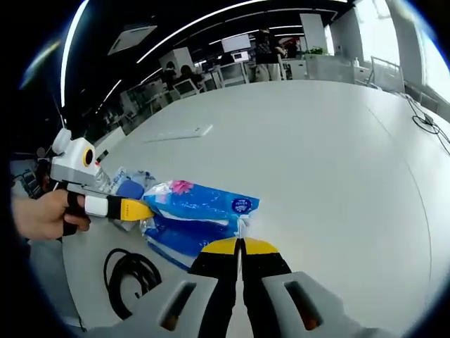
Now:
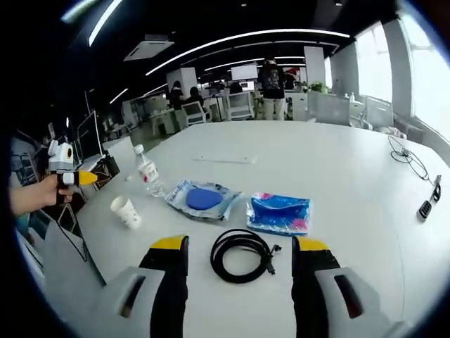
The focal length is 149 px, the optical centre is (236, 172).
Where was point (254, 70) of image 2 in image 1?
[246, 39]
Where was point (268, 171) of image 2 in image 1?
[218, 145]
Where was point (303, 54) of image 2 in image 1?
[300, 23]
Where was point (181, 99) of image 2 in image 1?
[173, 80]
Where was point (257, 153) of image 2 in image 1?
[217, 120]
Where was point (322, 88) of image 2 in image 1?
[323, 53]
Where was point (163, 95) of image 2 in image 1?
[159, 79]
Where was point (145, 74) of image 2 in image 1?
[136, 63]
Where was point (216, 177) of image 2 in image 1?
[155, 161]
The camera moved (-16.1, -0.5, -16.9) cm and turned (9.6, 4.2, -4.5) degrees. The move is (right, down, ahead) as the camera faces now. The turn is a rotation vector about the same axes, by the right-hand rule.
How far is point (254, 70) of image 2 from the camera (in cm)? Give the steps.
Match in image 1: (246, 39)
Lens distortion: too large to triangulate
Depth ≈ 276.6 cm
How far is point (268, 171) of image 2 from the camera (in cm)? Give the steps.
Match in image 1: (218, 145)
Lens distortion: small
Corrected for the turn = (218, 145) rotated by (-9.6, -4.2, 4.5) degrees = (208, 168)
Shift in x = 208 - 268 = -60 px
Pixels from centre = 208 - 236 = -28 px
Depth = (focal length * move right - pixels from centre * move ahead) / shift = (149 * (-16.1) - (-28) * (-16.9)) / (-60) = (-2398.9 - 473.2) / (-60) = -2872.1 / (-60) = 47.9 cm
